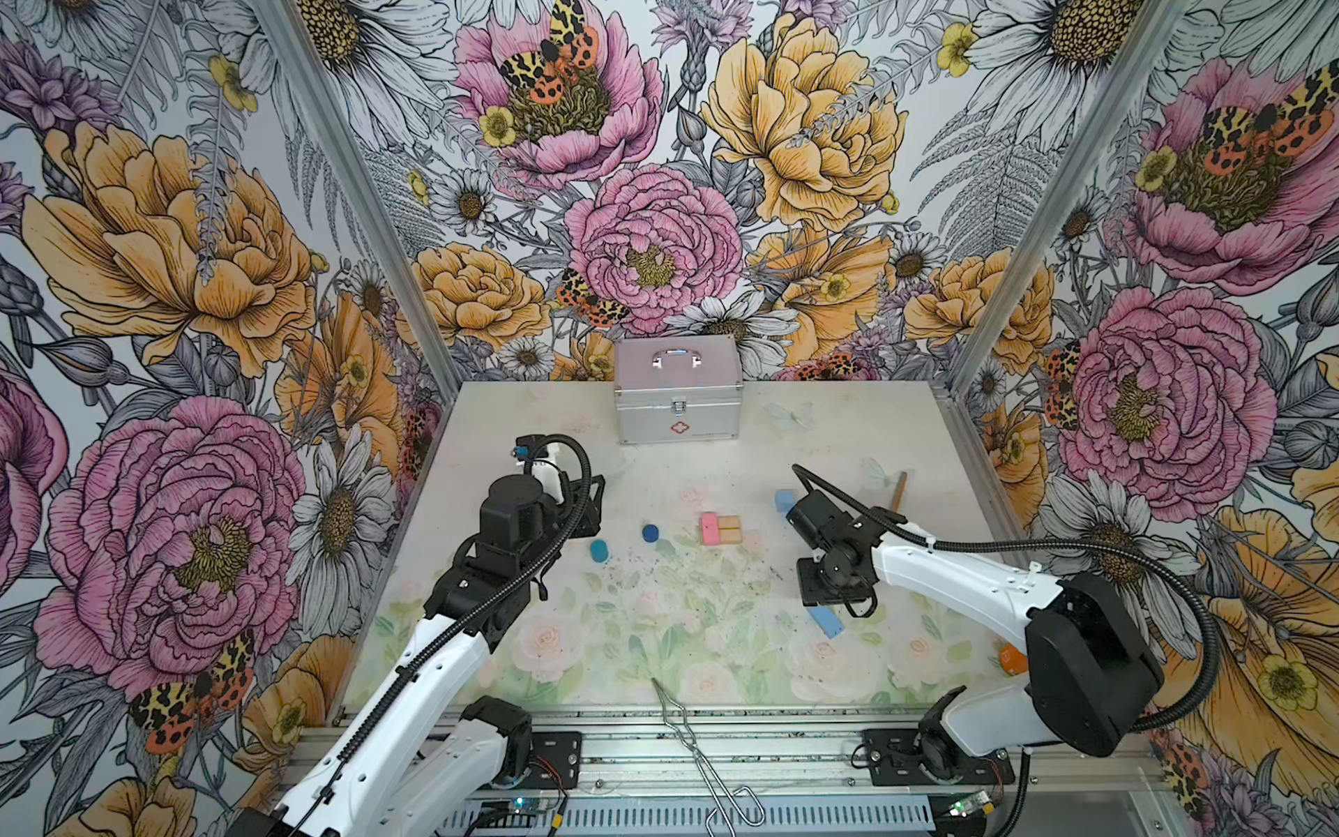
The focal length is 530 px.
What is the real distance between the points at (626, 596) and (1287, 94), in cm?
107.1
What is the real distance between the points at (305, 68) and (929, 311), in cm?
115.3
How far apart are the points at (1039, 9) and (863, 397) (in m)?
0.71
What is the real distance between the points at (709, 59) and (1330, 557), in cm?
96.7
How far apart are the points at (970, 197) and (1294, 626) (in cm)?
74.5
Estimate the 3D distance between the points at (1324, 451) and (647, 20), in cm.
96.8
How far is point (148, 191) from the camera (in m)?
0.55
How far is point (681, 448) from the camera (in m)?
1.10
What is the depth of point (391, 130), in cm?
83.9
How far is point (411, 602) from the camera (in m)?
0.90
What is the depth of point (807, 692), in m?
0.82
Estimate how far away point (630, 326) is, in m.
1.14
